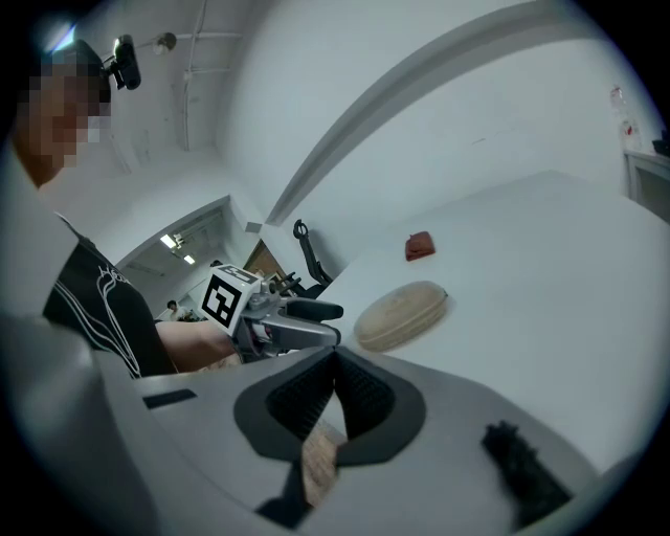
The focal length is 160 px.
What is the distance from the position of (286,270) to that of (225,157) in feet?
6.105

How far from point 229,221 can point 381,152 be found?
11.774 feet

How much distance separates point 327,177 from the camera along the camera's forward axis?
1.176 m

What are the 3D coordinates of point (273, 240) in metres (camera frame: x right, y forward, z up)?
(-0.842, 2.046, 0.348)

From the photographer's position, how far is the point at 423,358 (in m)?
0.182

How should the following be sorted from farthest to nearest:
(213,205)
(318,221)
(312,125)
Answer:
(213,205)
(318,221)
(312,125)

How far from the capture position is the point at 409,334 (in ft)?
0.706

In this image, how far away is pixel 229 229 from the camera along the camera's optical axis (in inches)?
137.60

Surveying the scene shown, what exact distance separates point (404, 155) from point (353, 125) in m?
0.383

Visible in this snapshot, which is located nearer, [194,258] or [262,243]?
[262,243]

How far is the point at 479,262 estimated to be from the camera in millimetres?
259

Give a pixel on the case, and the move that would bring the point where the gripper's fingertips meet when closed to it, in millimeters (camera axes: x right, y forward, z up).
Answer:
(403, 313), offset (104, 107, -16)

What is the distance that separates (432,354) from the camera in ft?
0.587

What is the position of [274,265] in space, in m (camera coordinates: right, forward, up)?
(-1.202, 2.994, 0.011)

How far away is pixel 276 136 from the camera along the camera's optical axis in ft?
3.379

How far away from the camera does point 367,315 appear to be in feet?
0.814

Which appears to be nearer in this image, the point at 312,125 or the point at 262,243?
the point at 312,125

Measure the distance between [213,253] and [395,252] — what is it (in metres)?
5.959
